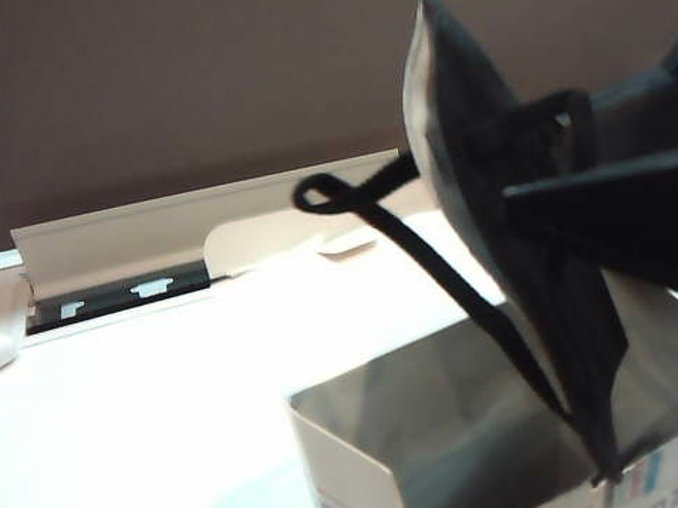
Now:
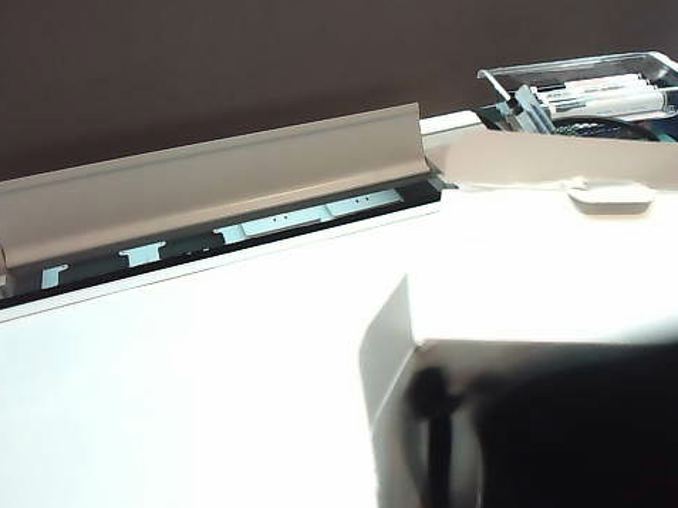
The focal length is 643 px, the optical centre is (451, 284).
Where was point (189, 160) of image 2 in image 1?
[193, 204]
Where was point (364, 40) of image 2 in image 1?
[346, 96]
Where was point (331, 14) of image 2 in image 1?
[317, 75]
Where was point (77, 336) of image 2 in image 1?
[95, 357]
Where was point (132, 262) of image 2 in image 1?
[143, 294]
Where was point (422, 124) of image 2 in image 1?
hidden
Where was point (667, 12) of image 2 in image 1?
[618, 64]
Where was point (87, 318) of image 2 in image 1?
[104, 342]
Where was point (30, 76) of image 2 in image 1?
[54, 134]
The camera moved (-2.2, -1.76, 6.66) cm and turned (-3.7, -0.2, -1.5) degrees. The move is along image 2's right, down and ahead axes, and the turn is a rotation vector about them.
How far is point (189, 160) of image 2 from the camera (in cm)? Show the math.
Same point in image 1: (193, 204)
Lens distortion: small
Corrected for the turn = (193, 204) rotated by (3.7, 0.2, 1.5) degrees = (196, 155)
Disparity in x = 196 - 189 = 7 px, too small to triangulate
Depth ≈ 54.7 cm
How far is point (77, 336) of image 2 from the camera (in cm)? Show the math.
Same point in image 1: (95, 357)
Lens distortion: small
Corrected for the turn = (95, 357) rotated by (3.7, 0.2, 1.5) degrees = (98, 306)
Disparity in y = 306 - 336 = -30 px
Pixels from centre = 306 - 284 = 22 px
Depth = (focal length × move down - pixels from centre × move ahead) / disparity = (643 × (-1.76) - 22 × 6.66) / (-30) = (-1131.68 - 146.52) / (-30) = -1278.2 / (-30) = 42.6 cm
